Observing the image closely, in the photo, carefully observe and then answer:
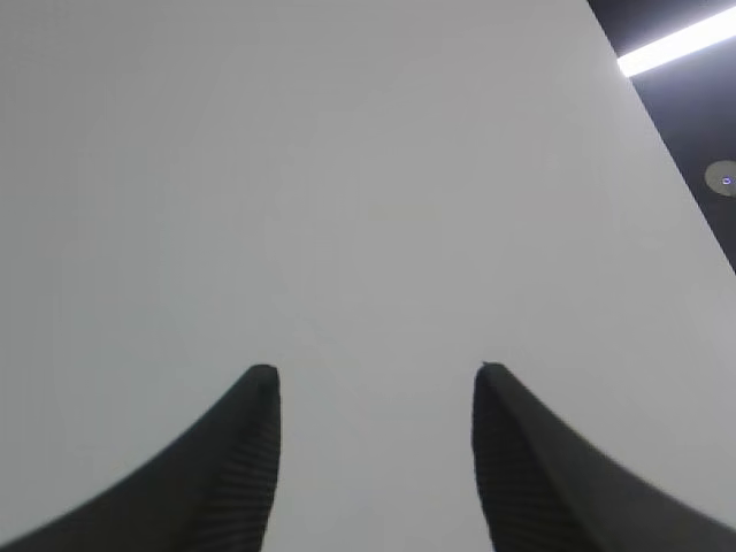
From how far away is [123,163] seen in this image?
47.6 cm

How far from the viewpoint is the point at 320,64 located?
58.9 centimetres

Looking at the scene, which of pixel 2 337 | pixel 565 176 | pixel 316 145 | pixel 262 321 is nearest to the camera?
pixel 2 337

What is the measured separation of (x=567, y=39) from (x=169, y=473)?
34.11 inches

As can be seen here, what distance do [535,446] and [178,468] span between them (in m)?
0.052

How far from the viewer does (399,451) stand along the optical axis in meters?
0.509

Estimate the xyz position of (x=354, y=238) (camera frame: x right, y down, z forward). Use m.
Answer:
(-0.013, -0.018, 0.550)

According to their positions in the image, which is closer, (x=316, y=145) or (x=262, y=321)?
(x=262, y=321)

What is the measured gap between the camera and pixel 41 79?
1.519 ft

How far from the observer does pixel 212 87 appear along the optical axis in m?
0.524

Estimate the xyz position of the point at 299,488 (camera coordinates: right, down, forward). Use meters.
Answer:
(-0.056, 0.188, 0.462)

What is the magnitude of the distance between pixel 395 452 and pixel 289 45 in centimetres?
41.0

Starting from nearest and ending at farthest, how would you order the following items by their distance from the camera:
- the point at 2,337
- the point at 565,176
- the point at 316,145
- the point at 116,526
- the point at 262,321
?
1. the point at 116,526
2. the point at 2,337
3. the point at 262,321
4. the point at 316,145
5. the point at 565,176

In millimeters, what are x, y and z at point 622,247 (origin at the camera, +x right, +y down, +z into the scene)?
(331, -12, 740)

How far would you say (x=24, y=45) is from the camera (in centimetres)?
46.3

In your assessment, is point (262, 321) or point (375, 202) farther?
point (375, 202)

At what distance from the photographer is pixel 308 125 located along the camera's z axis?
22.11 inches

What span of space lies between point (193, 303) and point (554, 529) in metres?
0.430

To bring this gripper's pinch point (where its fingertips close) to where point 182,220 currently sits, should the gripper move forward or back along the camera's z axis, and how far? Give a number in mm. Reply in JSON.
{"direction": "forward", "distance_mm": 366}

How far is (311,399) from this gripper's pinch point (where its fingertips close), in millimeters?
381

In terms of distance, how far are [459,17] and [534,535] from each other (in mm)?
719

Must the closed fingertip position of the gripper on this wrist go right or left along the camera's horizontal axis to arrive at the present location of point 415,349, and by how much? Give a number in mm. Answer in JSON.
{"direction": "right", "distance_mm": 44}

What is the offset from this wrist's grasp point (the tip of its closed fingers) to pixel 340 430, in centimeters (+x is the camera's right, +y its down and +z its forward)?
(-2.6, 11.9, 37.0)

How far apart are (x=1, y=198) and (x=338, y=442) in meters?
0.328

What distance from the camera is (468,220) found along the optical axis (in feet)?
2.051

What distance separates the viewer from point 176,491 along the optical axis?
0.074 meters

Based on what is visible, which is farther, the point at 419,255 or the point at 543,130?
the point at 543,130
